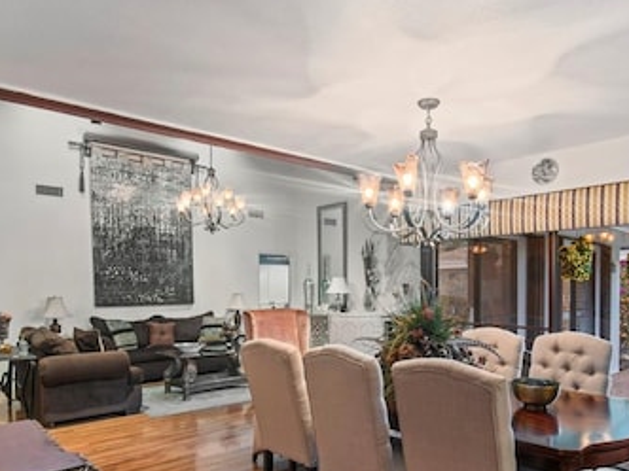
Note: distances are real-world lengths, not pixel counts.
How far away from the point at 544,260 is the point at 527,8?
3018 mm

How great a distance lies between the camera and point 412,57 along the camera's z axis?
8.79ft

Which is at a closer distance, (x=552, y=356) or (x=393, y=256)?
(x=552, y=356)

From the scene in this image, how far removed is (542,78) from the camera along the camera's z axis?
2.92 meters

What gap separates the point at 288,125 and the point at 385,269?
5.13 m

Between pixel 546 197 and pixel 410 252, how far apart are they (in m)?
3.57

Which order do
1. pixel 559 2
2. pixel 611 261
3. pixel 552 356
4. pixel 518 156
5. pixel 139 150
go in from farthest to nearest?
pixel 139 150 > pixel 611 261 > pixel 518 156 > pixel 552 356 > pixel 559 2

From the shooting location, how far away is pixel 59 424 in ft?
15.4

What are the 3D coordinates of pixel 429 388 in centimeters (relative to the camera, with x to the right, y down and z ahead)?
(46, 61, 185)

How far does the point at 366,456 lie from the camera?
2176 mm

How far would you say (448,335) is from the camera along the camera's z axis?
2530mm

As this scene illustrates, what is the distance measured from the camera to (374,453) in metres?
2.14

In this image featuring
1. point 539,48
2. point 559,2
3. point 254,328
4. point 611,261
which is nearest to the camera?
point 559,2

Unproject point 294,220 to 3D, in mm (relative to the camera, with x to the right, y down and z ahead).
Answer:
(-372, -242, 9882)

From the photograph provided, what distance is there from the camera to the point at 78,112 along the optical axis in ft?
11.4

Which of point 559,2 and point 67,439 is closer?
point 559,2

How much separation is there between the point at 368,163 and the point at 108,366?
333 cm

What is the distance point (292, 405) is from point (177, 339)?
17.9 feet

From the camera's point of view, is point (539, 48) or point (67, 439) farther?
point (67, 439)

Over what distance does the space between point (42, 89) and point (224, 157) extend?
591 cm

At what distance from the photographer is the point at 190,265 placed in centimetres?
857

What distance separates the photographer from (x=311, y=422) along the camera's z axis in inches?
104

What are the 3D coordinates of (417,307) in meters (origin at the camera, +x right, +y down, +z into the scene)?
(0.57, 0.41, 2.61)
